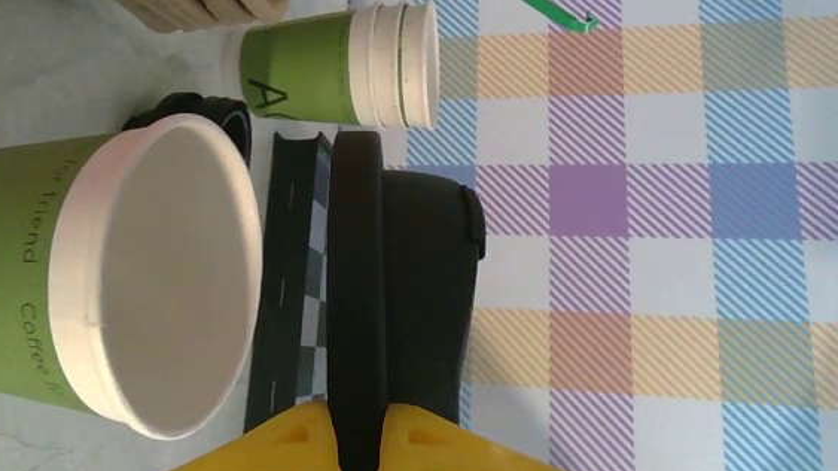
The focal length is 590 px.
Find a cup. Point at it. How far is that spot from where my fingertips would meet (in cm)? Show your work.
Where the fingertips would meet: pixel (358, 438), depth ≈ 9.3 cm
Cup: pixel (82, 274), depth ≈ 12.2 cm
Ahead = object depth - fingertip depth = 12.2 - 9.3 = 2.9 cm
Right of the fingertips ≈ -5.8 cm
Down from the fingertips ≈ -2.3 cm
Distance = √(ahead² + right² + down²) = √(2.9² + (-5.8)² + (-2.3)²) = 6.9 cm
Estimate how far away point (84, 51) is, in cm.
27.4
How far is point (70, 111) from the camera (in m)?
0.266
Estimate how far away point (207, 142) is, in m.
0.169
